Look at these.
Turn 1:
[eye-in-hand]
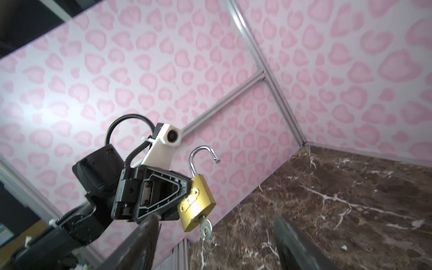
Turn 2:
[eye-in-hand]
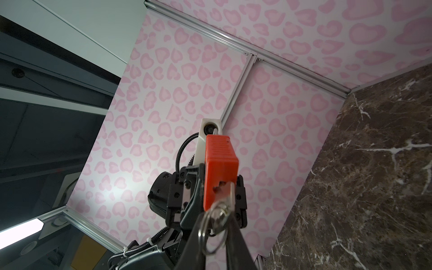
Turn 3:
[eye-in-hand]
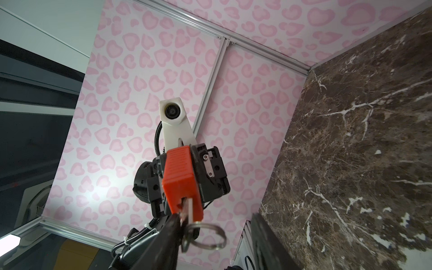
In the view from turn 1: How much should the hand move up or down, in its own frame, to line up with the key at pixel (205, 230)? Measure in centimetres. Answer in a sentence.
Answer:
Looking through the wrist camera, the vertical separation between the gripper's forward line and the key at pixel (205, 230) is 6.8 centimeters down.
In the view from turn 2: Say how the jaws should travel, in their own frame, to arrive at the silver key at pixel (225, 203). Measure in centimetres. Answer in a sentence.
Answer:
Expressed in the hand's own frame, the displacement to the silver key at pixel (225, 203) is 0.8 centimeters to the right, 1.3 centimeters up and 0.2 centimeters forward.
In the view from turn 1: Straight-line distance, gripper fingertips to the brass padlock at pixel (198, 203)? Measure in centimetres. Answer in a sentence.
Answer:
The distance separating the brass padlock at pixel (198, 203) from the fingertips is 7.5 centimeters.
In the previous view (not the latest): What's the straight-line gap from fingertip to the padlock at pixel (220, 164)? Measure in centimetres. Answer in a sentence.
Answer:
The padlock at pixel (220, 164) lies roughly 3.5 centimeters from the fingertips.
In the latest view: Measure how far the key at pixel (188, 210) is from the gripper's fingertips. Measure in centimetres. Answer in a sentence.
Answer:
Measured from the fingertips, the key at pixel (188, 210) is 1.8 centimeters away.
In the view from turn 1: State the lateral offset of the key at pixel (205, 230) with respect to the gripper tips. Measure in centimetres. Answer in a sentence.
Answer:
To line the gripper up with the key at pixel (205, 230), it needs to move 0.8 centimeters to the left.
